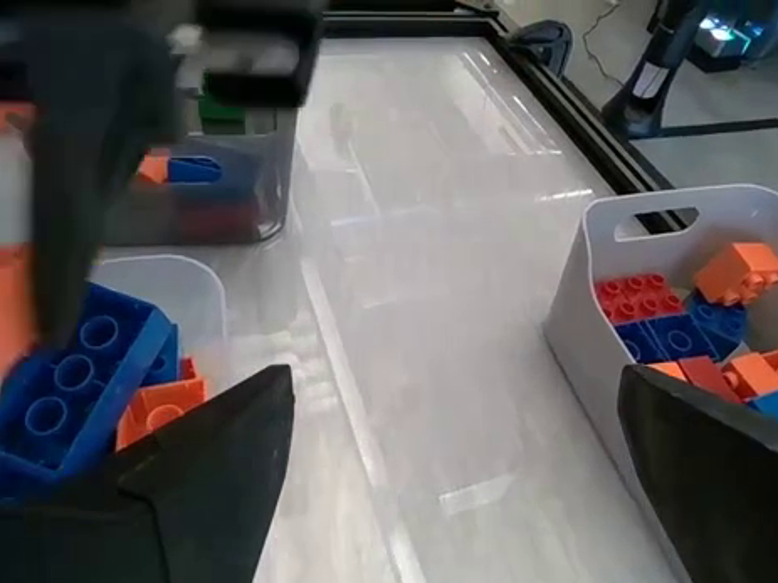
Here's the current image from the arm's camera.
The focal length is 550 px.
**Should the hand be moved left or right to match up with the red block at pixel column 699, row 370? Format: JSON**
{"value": "right"}

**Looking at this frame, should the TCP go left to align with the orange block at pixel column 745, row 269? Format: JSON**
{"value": false}

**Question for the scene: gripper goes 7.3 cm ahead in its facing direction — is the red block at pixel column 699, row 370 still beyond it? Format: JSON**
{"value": true}

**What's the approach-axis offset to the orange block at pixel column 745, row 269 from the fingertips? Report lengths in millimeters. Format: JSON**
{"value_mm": 188}

